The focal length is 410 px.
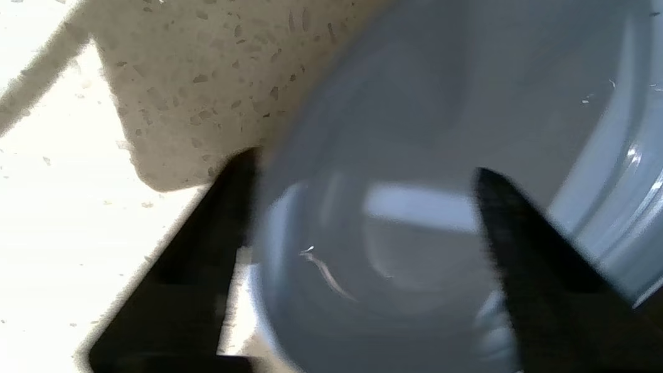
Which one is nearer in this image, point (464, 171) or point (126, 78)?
point (126, 78)

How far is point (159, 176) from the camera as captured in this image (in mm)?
123

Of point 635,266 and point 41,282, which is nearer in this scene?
point 41,282

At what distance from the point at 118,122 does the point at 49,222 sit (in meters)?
0.040

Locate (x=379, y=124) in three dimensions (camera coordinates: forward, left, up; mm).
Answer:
(130, -15, 20)

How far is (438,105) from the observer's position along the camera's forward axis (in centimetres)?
13.2

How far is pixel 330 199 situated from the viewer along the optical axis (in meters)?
0.138

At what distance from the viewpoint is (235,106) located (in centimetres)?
11.9

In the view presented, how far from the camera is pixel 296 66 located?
4.65 inches

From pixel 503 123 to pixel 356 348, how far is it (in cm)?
10.7

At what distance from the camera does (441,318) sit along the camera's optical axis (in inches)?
7.32

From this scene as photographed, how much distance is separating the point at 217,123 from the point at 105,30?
36 millimetres

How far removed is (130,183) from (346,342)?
10.5cm

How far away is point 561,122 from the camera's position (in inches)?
5.99

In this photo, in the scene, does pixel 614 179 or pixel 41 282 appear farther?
pixel 614 179

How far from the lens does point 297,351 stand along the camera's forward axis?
0.505ft

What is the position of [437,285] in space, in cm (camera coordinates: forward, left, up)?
(17.7, -4.6, -4.3)

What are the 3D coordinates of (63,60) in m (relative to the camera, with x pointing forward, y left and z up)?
(0.100, 0.066, 0.031)

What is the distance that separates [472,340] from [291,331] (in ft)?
0.298

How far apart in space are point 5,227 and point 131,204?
0.115ft

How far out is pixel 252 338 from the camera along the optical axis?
0.174 m
